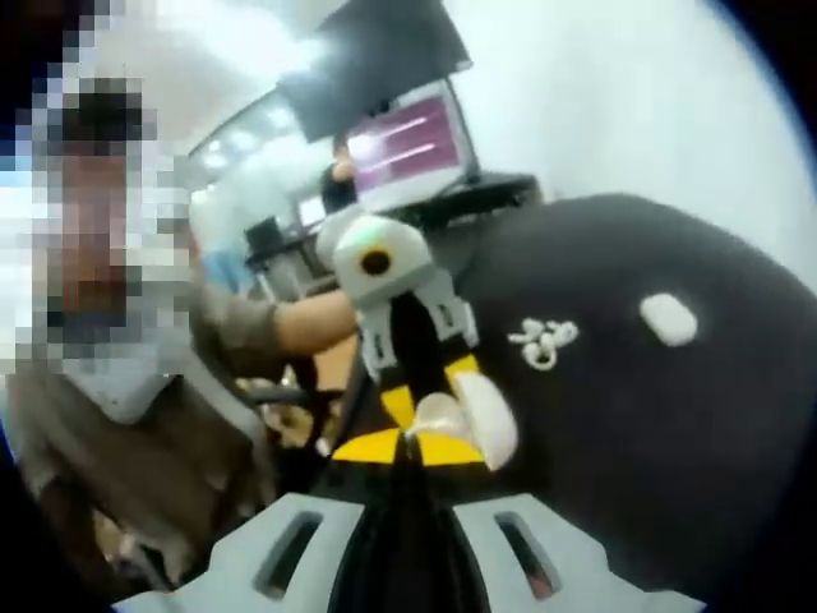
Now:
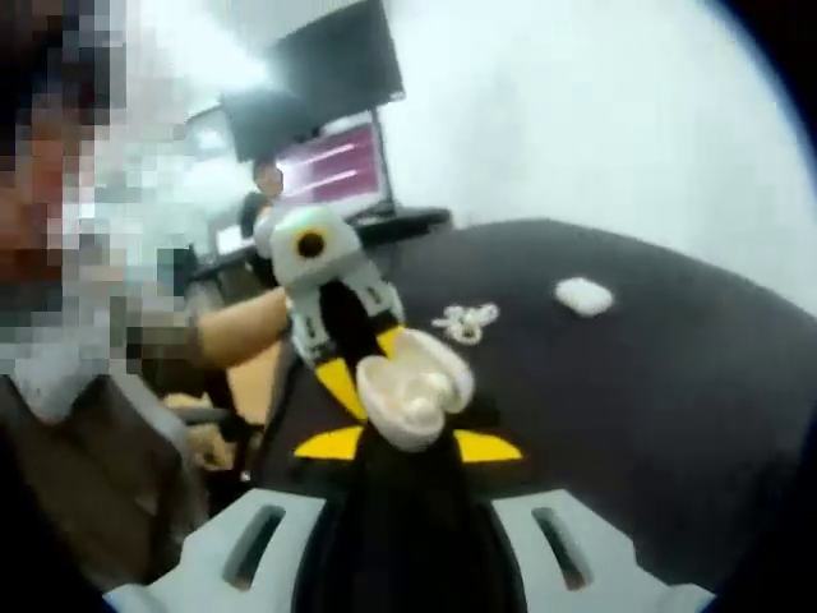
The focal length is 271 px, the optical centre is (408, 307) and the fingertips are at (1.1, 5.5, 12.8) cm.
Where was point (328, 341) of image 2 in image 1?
[395, 365]
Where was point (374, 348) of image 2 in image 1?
[441, 380]
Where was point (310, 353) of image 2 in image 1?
[378, 374]
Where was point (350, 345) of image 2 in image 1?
[417, 374]
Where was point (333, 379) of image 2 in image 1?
[396, 405]
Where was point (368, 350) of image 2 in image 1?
[433, 385]
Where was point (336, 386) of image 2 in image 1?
[398, 411]
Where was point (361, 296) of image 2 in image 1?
[433, 315]
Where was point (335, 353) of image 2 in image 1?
[401, 378]
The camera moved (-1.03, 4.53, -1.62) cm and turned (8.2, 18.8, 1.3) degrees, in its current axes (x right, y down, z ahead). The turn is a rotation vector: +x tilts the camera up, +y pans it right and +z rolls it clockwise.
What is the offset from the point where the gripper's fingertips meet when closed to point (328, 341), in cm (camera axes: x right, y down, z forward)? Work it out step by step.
In image 1: (395, 365)
Lens distortion: small
Corrected for the turn = (395, 365) rotated by (-8.2, -18.8, -1.3) degrees = (300, 415)
Disparity in y = 415 - 341 = 74 px
Pixels from centre = 415 - 307 = 108 px
Depth = (focal length * move down - pixels from centre * move ahead) / disparity = (271 * 4.53 - 108 * (-1.62)) / 74 = (1227.63 - (-174.96)) / 74 = 1402.59 / 74 = 19.0 cm
Right of the camera = (x - centre x) * depth / focal length = (328 - 408) * 19.0 / 271 = -5.6 cm
Down from the camera = (y - centre y) * depth / focal length = (341 - 307) * 19.0 / 271 = 2.4 cm
From the fingertips = (right, down, depth) - fingertips = (-5.6, 2.4, 19.0) - (1.1, 5.5, 12.8) = (-6.7, -3.1, 6.2) cm
Would the fingertips close on that exact spot? no
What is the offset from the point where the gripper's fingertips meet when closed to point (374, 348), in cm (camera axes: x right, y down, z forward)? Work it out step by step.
In image 1: (441, 380)
Lens distortion: small
Corrected for the turn = (441, 380) rotated by (-8.2, -18.8, -1.3) degrees = (353, 425)
Disparity in y = 425 - 348 = 77 px
Pixels from centre = 425 - 307 = 118 px
Depth = (focal length * move down - pixels from centre * move ahead) / disparity = (271 * 4.53 - 118 * (-1.62)) / 77 = (1227.63 - (-191.16)) / 77 = 1418.79 / 77 = 18.4 cm
Right of the camera = (x - centre x) * depth / focal length = (374 - 408) * 18.4 / 271 = -2.3 cm
Down from the camera = (y - centre y) * depth / focal length = (348 - 307) * 18.4 / 271 = 2.8 cm
From the fingertips = (right, down, depth) - fingertips = (-2.3, 2.8, 18.4) - (1.1, 5.5, 12.8) = (-3.4, -2.7, 5.6) cm
Would the fingertips close on that exact spot? no
